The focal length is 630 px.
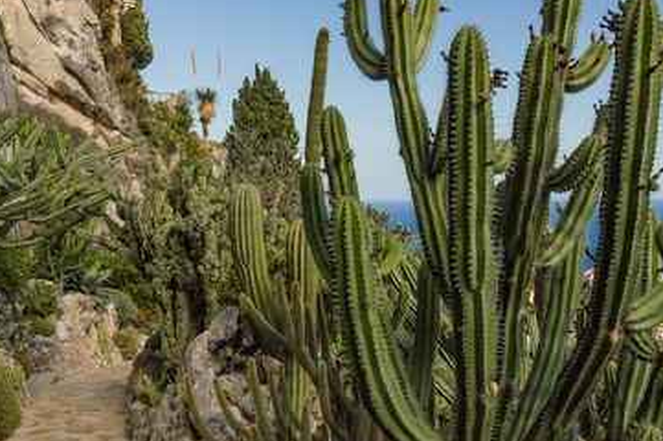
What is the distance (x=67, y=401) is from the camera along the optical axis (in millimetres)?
8086

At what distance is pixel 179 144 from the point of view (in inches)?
1037

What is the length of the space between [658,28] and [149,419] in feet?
18.3

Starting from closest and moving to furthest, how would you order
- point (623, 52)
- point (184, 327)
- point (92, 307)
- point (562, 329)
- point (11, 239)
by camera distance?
1. point (623, 52)
2. point (562, 329)
3. point (184, 327)
4. point (11, 239)
5. point (92, 307)

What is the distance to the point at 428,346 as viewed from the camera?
9.45 ft

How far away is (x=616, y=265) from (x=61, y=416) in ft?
23.1

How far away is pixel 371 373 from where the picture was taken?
2.35 meters

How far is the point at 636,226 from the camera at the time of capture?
217cm

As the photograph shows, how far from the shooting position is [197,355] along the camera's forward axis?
20.1 feet

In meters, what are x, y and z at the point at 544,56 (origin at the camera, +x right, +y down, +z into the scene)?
(0.72, -0.55, 2.29)

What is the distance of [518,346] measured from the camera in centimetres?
254

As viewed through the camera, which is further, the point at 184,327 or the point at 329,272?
the point at 184,327

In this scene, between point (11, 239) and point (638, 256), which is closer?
point (638, 256)

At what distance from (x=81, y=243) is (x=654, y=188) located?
1282 cm

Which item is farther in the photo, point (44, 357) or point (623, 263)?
point (44, 357)

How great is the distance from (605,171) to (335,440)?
1.93 meters

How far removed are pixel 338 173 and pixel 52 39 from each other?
778 inches

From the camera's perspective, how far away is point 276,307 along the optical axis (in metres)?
4.13

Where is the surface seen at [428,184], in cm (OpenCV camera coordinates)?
(37, -13, 249)

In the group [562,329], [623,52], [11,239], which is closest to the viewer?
[623,52]

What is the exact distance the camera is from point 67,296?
1238cm

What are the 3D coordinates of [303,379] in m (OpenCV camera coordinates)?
(-0.17, 0.96, 3.69)

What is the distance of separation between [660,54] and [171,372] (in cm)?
613
